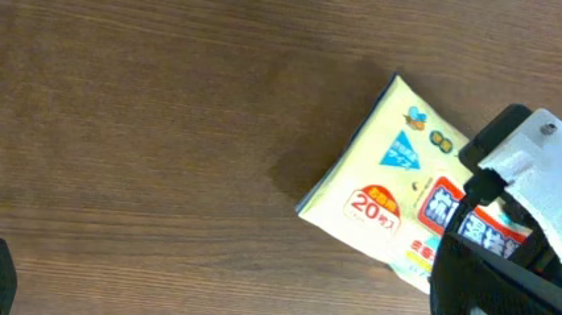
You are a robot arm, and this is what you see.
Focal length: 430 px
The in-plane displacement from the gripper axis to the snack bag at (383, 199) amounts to 4.5 inches to the right and 5.0 inches down.
